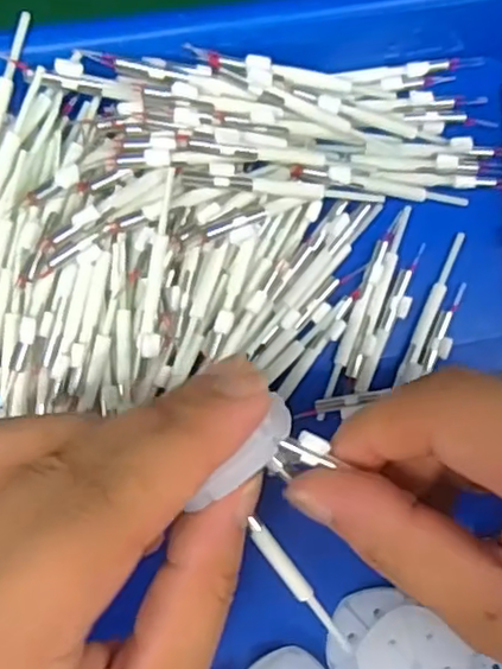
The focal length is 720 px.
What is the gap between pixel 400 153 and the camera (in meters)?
0.27

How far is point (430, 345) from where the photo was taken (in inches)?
10.46

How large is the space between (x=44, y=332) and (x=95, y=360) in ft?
0.06

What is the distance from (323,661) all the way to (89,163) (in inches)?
7.41

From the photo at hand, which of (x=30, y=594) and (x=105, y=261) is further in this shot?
(x=105, y=261)

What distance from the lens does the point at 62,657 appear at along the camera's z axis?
0.14 m

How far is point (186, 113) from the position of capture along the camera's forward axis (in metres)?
0.24

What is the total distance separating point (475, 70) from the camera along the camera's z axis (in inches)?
10.83

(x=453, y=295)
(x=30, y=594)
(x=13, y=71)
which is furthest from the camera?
(x=453, y=295)

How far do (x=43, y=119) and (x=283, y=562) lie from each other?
0.16 m

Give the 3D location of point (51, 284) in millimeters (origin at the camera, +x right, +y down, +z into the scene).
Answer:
(-63, -15, 236)

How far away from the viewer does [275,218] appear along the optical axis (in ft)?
0.85

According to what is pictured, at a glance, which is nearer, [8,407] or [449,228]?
[8,407]

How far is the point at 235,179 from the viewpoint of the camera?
9.67 inches

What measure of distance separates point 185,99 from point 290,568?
151mm

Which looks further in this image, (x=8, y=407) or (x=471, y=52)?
(x=471, y=52)

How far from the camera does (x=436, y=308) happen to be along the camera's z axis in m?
0.27

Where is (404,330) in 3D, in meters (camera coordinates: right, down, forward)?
(0.057, -0.001, 0.266)

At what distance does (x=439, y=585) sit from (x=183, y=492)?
0.07m

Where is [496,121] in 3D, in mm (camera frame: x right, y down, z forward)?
(92, -78, 278)

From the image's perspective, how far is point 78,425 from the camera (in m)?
0.19

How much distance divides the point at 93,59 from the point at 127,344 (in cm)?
8.9

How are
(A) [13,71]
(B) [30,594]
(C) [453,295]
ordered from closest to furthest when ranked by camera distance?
(B) [30,594] < (A) [13,71] < (C) [453,295]
